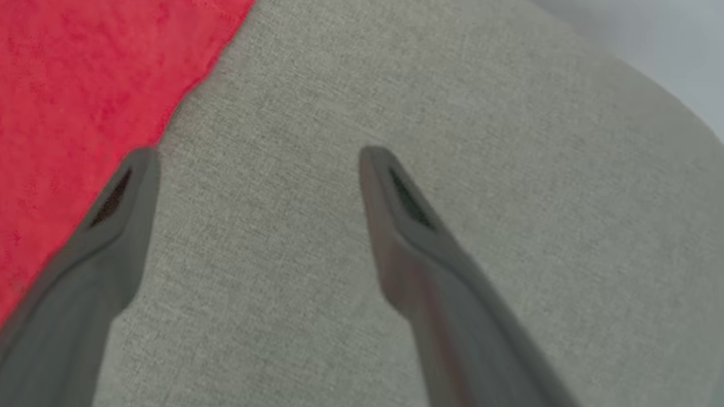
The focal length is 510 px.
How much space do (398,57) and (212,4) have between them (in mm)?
103

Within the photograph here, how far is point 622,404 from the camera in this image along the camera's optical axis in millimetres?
346

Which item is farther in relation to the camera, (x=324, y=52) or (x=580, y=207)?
(x=580, y=207)

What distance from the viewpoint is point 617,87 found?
0.346 m

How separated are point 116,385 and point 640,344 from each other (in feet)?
0.981

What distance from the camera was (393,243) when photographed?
0.299 feet

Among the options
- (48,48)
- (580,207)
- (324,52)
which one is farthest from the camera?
(580,207)

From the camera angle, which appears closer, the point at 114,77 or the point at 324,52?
the point at 114,77

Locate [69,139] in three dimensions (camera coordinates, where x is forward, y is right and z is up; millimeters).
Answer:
(204, -130, 27)

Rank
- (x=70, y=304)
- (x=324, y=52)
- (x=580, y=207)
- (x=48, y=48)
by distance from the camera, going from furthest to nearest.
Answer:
(x=580, y=207)
(x=324, y=52)
(x=48, y=48)
(x=70, y=304)

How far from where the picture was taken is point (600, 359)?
1.095 feet

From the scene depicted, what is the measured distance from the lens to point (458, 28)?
0.289m

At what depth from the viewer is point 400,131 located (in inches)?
10.70

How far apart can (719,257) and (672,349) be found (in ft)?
0.237

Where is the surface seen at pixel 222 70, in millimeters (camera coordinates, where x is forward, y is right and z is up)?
(231, -66, 64)

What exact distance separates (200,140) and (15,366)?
0.180 m

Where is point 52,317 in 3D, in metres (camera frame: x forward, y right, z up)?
(0.065, -0.042, -0.016)

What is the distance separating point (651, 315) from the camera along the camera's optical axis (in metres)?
0.351

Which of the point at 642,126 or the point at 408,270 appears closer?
the point at 408,270

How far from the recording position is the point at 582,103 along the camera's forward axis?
0.327m

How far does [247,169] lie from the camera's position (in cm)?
23.8

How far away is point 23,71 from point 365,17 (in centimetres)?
17.3

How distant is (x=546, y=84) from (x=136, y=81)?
233 millimetres
